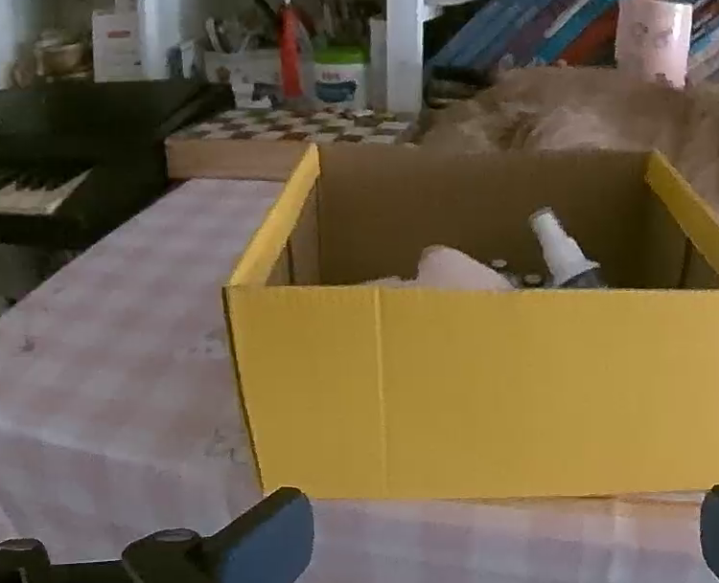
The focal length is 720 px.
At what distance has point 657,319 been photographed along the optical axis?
0.905 ft

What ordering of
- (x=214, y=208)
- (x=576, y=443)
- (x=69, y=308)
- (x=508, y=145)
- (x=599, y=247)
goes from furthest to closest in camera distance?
(x=214, y=208)
(x=508, y=145)
(x=69, y=308)
(x=599, y=247)
(x=576, y=443)

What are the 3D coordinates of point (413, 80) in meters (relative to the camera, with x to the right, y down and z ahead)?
(0.059, -0.255, 0.839)

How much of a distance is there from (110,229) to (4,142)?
32.5 cm

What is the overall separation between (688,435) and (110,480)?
31.7 centimetres

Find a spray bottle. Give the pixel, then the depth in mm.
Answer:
(563, 252), 413 mm

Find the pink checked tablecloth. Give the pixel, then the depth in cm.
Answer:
(96, 371), 45.7 cm

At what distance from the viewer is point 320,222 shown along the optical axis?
1.631 ft

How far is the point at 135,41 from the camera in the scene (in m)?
1.025

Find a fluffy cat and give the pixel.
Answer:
(700,151)

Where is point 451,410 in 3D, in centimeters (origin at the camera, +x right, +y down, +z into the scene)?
(3.9, 5.2, 30.7)

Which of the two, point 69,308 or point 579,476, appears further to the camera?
point 69,308

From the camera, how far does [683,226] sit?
0.383 meters

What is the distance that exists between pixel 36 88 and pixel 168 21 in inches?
9.53

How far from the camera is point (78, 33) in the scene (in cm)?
115.7

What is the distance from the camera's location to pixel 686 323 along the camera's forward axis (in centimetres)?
27.6

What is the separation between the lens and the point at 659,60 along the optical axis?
73.5cm

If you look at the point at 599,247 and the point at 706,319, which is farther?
the point at 599,247

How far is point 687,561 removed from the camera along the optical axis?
0.292m

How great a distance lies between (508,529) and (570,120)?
41.1cm

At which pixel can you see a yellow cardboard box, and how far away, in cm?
[498,381], 29.7 cm
